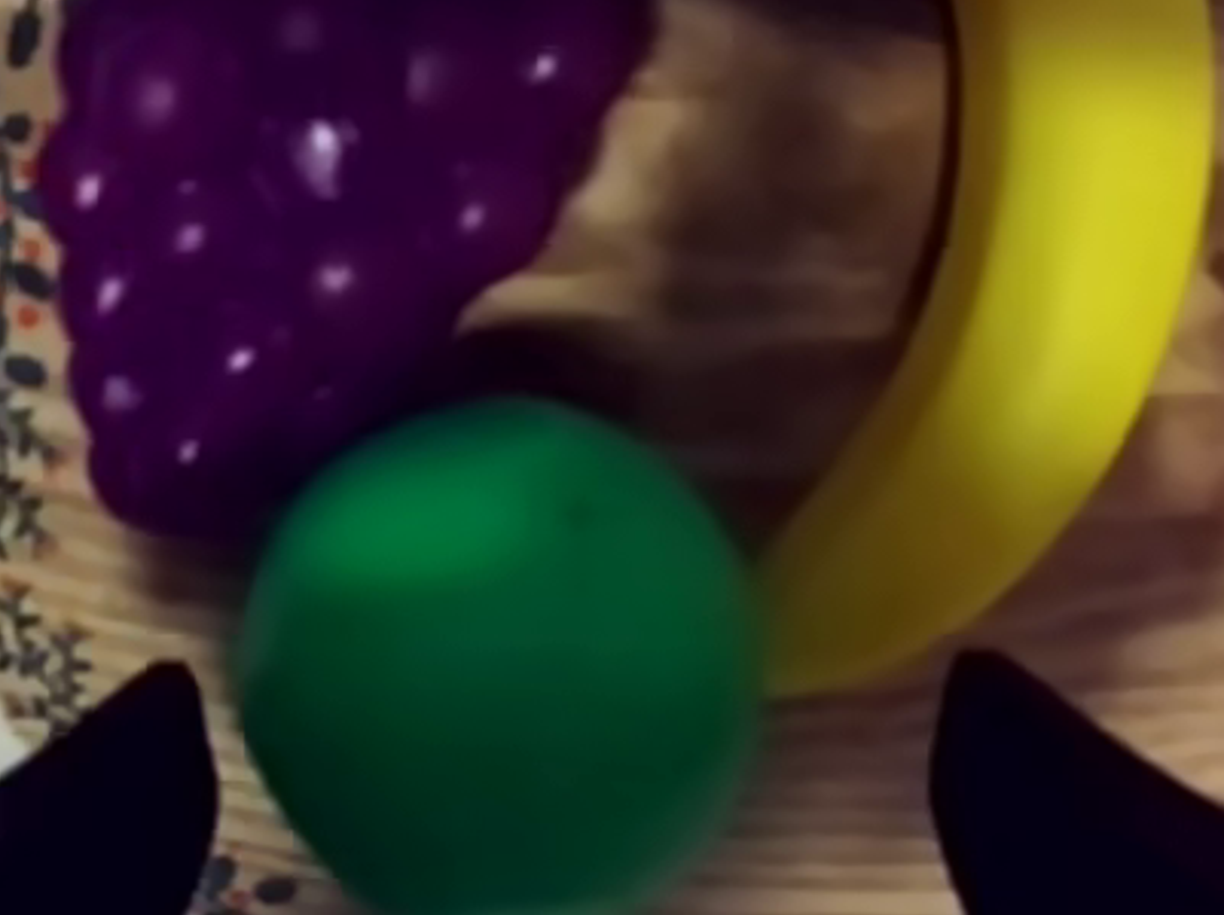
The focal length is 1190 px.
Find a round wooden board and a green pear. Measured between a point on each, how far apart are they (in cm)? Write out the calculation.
Round wooden board: at (1149, 602), depth ≈ 16.7 cm
Green pear: at (492, 666), depth ≈ 11.2 cm
Difference in the image plane ≈ 9.3 cm
Depth difference = 16.7 − 11.2 = 5.5 cm
Total distance = √(difference in the image plane² + depth difference²) = √(9.3² + 5.5²) = 10.8 cm
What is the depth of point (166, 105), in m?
0.111
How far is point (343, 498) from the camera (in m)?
0.122
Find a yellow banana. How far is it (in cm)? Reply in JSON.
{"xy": [1057, 251], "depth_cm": 12.3}
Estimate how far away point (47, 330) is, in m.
0.157
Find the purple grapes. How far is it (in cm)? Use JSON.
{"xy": [325, 141], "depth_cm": 11.4}
